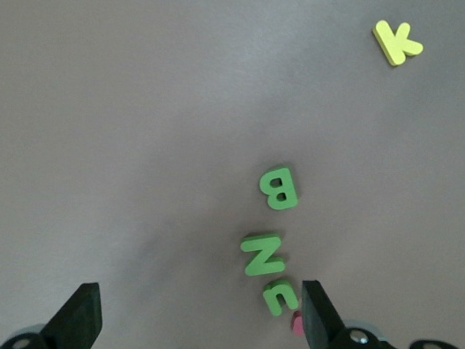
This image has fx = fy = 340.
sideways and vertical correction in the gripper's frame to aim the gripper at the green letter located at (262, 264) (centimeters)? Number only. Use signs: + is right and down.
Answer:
4.2, 3.4
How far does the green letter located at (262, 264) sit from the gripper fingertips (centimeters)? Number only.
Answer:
11.9
